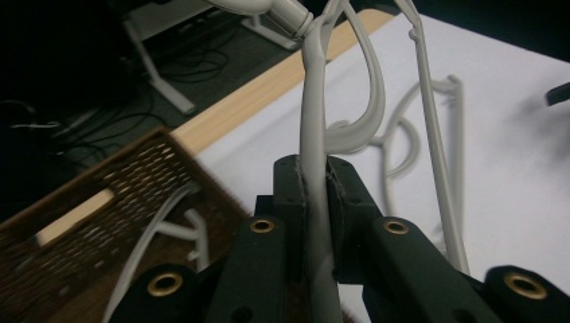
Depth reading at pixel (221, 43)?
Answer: That's 1967 mm.
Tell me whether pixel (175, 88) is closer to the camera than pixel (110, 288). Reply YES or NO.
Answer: NO.
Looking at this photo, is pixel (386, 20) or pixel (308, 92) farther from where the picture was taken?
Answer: Pixel (386, 20) is more distant.
